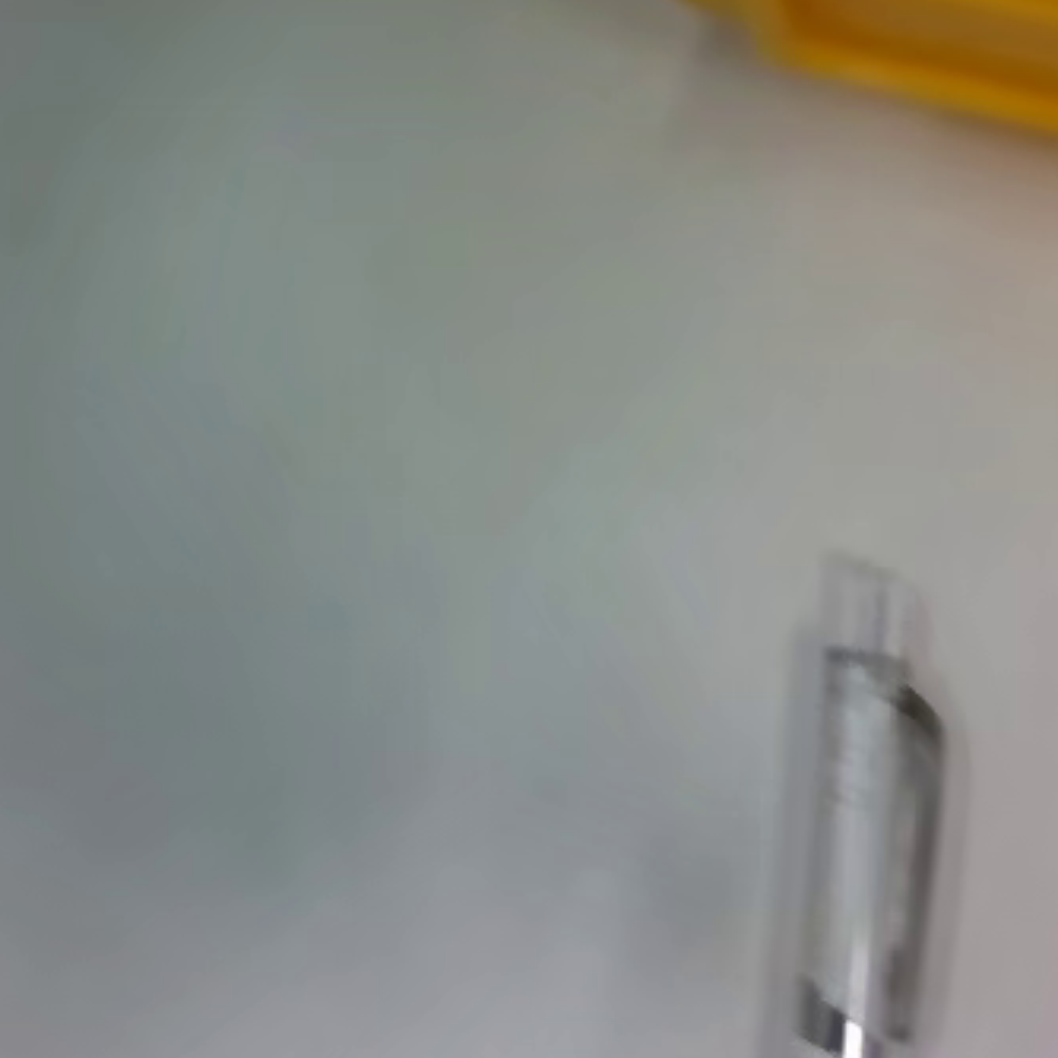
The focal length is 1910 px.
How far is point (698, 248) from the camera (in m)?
0.27
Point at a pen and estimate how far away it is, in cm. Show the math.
Position in the image: (869, 822)
Endpoints: (817, 816), (937, 825)
Apparent size = √((937 − 817)² + (825 − 816)²) = 120 px
Actual size ≈ 1.5 cm
Distance = focal length × actual size / apparent size = 1910 × 1.5 / 120 = 23.9 cm
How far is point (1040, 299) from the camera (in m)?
0.26
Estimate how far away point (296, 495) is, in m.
0.28
